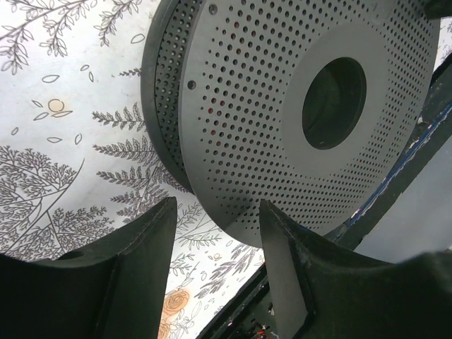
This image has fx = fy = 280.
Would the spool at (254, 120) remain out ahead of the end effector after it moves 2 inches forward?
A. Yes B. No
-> B
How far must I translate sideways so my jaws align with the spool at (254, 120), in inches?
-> 0.7 inches right
